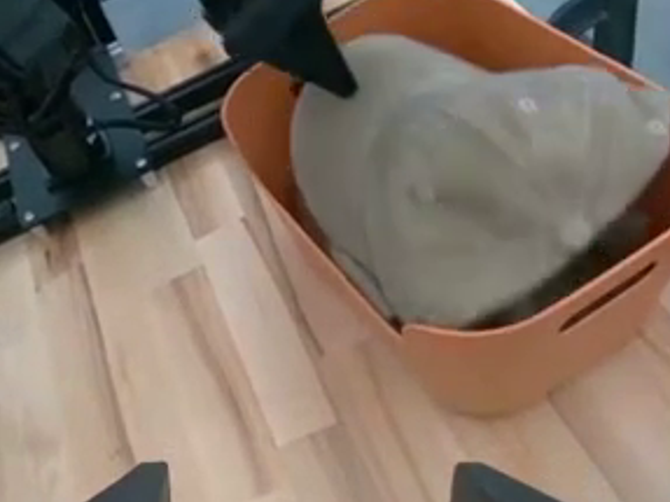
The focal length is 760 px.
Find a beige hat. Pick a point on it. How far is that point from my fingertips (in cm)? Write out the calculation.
Where the fingertips would meet: pixel (320, 496), depth ~ 10.9 cm
Beige hat: pixel (472, 171), depth ~ 36.1 cm
Forward = object depth - fingertip depth = 36.1 - 10.9 = 25.2 cm
Right of the fingertips ~ 9.7 cm
Down from the fingertips ~ -11.1 cm
Total distance = sqrt(forward**2 + right**2 + down**2) = sqrt(25.2**2 + 9.7**2 + (-11.1)**2) = 29.2 cm
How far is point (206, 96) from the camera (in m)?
0.689
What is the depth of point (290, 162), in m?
0.531
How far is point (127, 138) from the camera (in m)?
0.670
